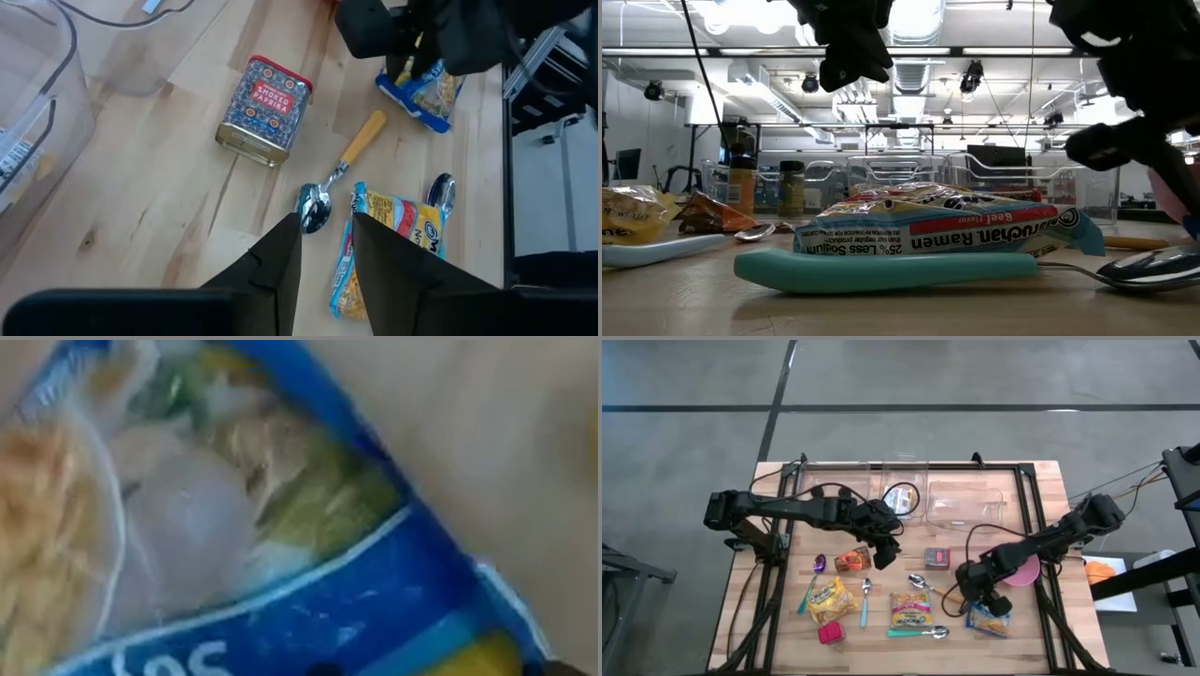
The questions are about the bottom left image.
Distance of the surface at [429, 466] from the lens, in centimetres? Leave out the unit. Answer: 13.3
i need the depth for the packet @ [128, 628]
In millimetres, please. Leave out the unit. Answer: 114
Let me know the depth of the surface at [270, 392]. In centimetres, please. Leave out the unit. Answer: 11.3
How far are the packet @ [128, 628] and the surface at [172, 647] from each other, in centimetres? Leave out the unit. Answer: 0.8
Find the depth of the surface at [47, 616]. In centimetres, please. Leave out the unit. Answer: 11.9
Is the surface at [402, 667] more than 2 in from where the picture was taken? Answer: yep
